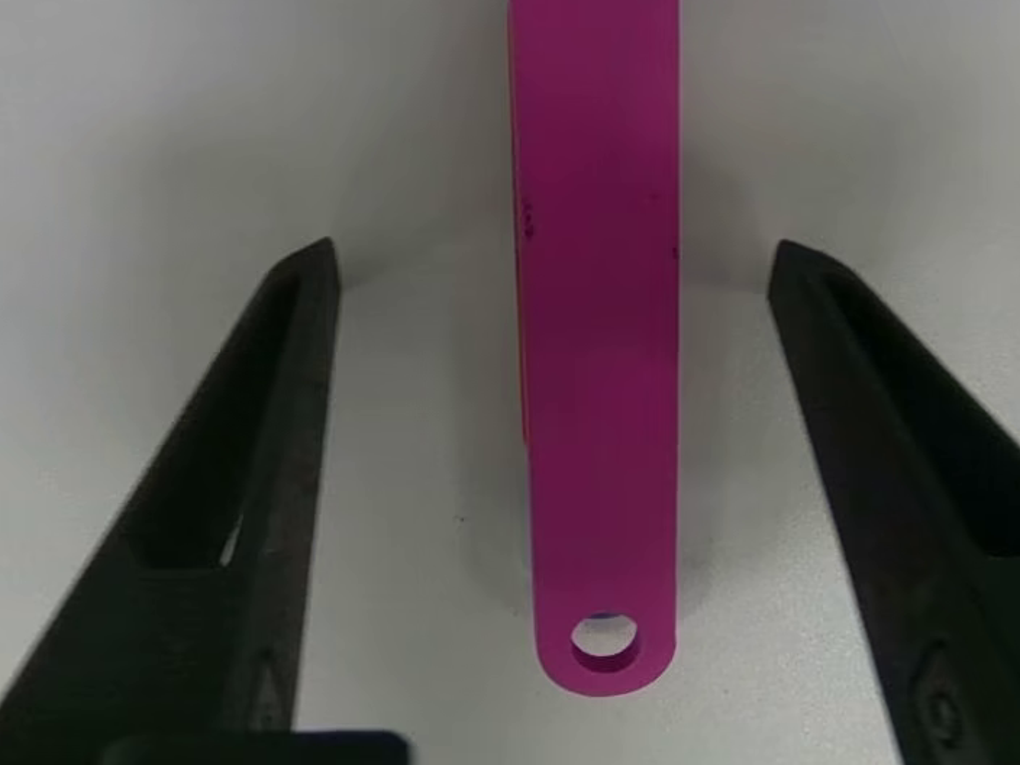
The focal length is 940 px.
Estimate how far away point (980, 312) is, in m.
0.132
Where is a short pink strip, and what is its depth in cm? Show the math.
Pixel: (593, 232)
Edge pixels: (515, 246), (679, 245)
Size in the image = √((679 - 515)² + (246 - 245)²) = 164 px
True size ≈ 2.0 cm
Depth = focal length · true size / size in the image = 940 · 2.0 / 164 = 11.5 cm
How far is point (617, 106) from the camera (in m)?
0.109
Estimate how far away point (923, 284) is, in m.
0.131
